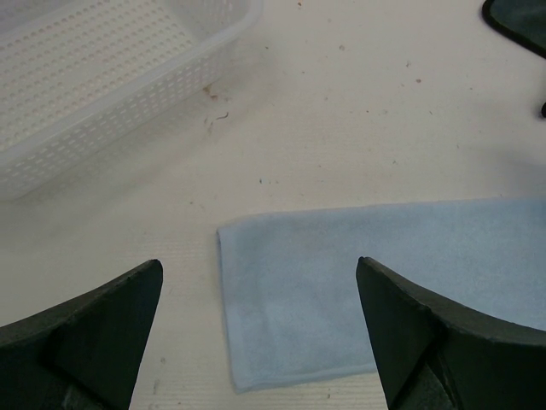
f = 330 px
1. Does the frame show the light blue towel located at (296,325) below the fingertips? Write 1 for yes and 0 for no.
1
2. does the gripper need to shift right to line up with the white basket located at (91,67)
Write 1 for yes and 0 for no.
0
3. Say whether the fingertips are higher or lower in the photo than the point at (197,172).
lower
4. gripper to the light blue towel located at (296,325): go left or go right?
right
